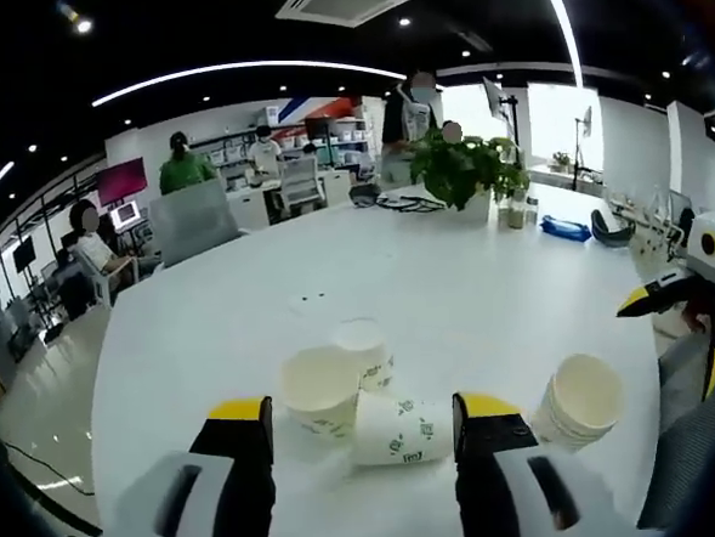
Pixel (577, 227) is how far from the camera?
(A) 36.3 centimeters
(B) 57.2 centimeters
(B) 57.2 centimeters
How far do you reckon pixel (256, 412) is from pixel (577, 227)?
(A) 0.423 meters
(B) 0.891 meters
(B) 0.891 meters
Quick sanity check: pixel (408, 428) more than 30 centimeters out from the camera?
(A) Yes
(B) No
(B) No
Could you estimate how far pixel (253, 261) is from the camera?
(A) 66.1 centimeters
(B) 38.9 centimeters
(A) 66.1 centimeters
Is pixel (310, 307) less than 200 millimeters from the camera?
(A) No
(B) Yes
(A) No
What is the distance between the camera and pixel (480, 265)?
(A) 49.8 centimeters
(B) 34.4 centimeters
(A) 49.8 centimeters
